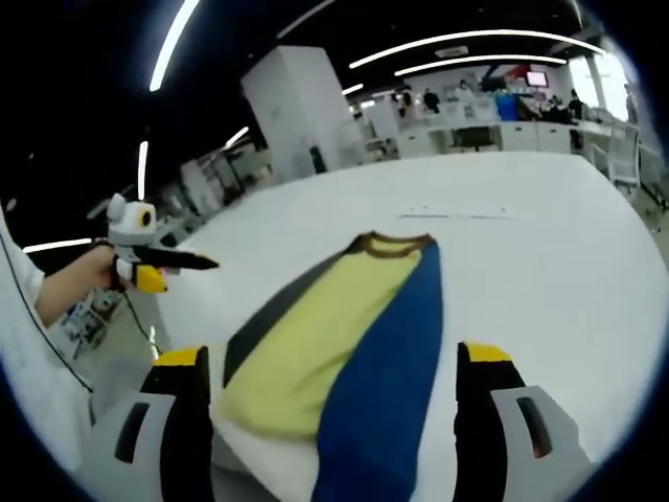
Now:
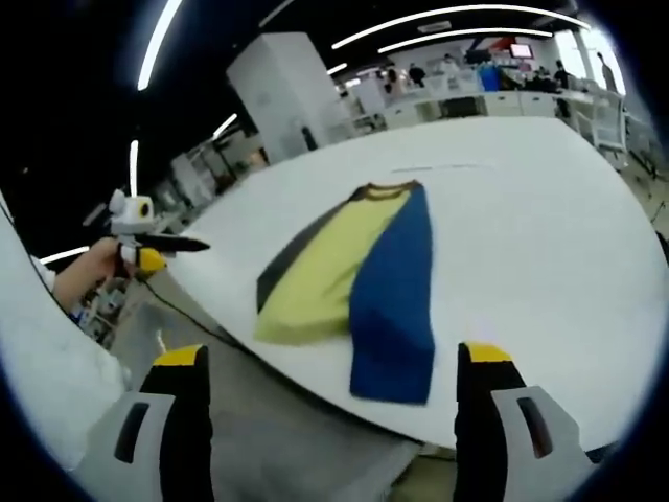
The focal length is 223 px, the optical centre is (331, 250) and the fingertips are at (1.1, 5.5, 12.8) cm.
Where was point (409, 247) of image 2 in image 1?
[413, 332]
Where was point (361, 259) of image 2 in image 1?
[347, 348]
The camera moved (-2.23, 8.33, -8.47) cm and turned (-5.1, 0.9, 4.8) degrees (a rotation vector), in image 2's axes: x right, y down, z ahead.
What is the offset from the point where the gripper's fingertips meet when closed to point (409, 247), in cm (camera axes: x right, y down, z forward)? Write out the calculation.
In image 1: (413, 332)
Lens distortion: too large to triangulate
Depth ≈ 32.0 cm
Right of the camera ≈ 11.7 cm
Down from the camera ≈ -0.5 cm
From the fingertips = (right, down, depth) - fingertips = (11.7, -0.5, 32.0) - (1.1, 5.5, 12.8) = (10.6, -6.0, 19.2) cm
Between the fingers? no
